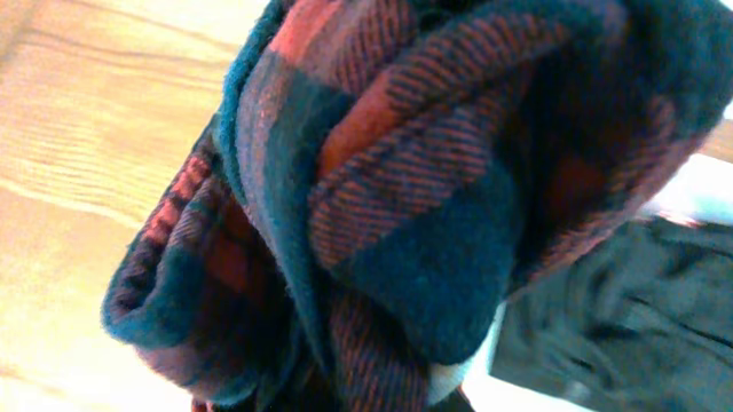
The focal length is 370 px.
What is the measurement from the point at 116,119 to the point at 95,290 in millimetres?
222

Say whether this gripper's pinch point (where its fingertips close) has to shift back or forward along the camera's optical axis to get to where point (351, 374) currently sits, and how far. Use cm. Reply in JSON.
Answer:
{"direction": "back", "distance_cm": 3.0}

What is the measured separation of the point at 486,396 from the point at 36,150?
0.62m

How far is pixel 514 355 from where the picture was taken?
1.190ft

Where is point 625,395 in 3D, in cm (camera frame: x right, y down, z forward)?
(23.9, 17.6, 34.3)

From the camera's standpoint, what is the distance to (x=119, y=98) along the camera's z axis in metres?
0.50

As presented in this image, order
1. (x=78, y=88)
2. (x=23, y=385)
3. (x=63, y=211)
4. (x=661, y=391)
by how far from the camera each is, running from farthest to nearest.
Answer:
(x=78, y=88), (x=63, y=211), (x=23, y=385), (x=661, y=391)

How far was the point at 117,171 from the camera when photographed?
0.47 m

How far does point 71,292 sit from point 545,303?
0.53 meters

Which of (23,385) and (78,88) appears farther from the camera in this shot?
(78,88)

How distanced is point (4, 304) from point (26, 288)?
2.8 cm

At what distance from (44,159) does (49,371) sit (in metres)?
0.26

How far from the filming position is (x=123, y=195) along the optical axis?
1.523ft

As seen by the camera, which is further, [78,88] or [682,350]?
[78,88]

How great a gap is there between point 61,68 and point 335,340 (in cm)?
64.3

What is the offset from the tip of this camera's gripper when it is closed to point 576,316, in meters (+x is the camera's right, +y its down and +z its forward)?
(0.200, 0.072, 0.260)

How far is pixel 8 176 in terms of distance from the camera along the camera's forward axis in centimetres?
46.6

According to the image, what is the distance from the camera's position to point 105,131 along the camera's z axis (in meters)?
0.49

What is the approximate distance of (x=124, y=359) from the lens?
41.5 cm

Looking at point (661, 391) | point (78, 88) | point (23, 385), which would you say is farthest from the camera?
point (78, 88)

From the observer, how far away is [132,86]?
50.3cm

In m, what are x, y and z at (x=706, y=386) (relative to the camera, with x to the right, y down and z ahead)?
(0.309, 0.165, 0.339)

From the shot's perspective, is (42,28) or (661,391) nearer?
(661,391)

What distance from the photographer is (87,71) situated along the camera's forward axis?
50.7cm

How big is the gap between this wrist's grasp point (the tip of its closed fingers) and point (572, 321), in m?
0.33

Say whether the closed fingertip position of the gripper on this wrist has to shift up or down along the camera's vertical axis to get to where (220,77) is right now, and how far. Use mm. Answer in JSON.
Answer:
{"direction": "up", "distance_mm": 212}

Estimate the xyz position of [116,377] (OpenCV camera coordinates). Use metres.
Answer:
(-0.283, 0.190, 0.411)
